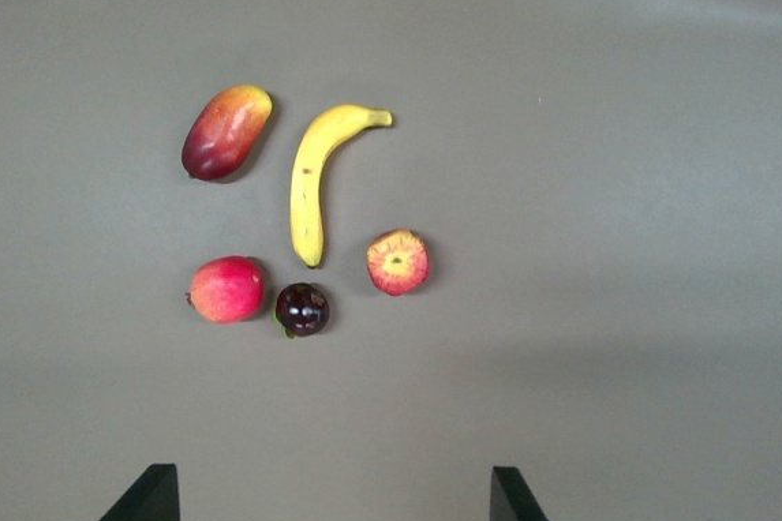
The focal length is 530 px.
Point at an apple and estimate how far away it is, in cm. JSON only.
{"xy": [399, 262], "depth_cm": 55.0}
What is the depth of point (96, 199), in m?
0.63
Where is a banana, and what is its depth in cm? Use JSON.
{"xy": [314, 177], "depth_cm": 57.4}
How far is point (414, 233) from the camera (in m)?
0.61
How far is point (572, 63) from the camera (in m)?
0.58
